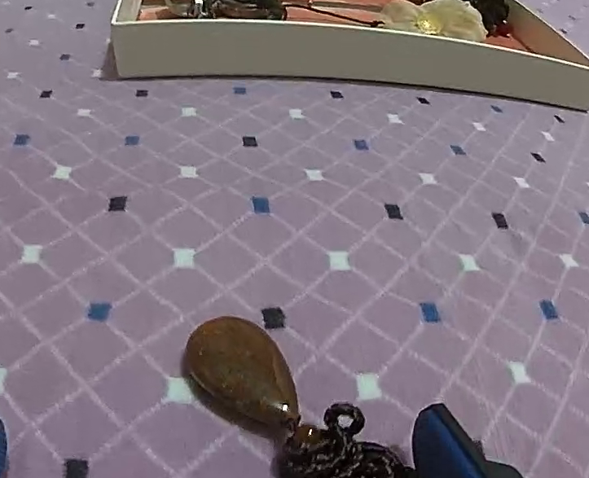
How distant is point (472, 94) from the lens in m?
0.299

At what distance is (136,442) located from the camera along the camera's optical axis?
114mm

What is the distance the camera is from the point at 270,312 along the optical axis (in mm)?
153

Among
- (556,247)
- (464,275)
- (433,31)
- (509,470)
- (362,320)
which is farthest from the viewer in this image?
(433,31)

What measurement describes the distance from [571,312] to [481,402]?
6.4 centimetres

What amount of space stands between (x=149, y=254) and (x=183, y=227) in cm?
1.8

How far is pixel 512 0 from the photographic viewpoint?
397 millimetres

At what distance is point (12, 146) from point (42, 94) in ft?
0.178

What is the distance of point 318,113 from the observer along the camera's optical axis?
0.252 metres

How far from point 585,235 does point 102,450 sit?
0.215 metres

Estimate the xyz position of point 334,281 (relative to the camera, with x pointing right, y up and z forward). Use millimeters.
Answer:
(13, -14, 167)

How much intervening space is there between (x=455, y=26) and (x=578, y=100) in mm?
102

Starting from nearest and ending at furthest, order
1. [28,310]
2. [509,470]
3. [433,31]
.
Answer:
[509,470]
[28,310]
[433,31]

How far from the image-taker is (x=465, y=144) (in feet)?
0.824

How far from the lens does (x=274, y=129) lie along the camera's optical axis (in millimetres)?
235

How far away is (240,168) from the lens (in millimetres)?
207

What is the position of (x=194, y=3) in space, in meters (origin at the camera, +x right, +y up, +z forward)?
(-0.062, 0.160, 0.310)

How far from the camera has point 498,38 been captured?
0.393 metres

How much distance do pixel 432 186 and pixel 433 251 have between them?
43mm

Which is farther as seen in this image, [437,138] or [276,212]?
[437,138]

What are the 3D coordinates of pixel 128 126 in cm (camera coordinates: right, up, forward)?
(-7.6, 5.4, 22.3)

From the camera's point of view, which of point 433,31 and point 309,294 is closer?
point 309,294
